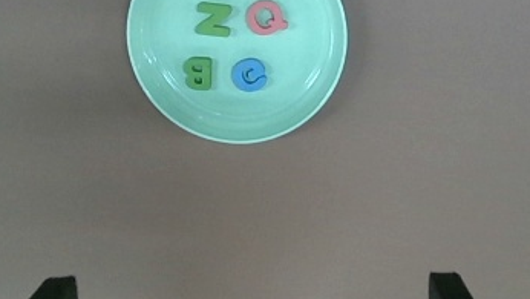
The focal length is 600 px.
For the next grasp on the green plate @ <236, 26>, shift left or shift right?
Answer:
left
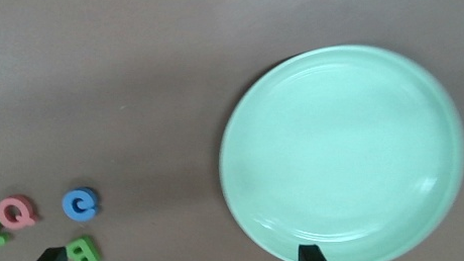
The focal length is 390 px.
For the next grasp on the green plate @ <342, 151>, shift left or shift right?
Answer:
right
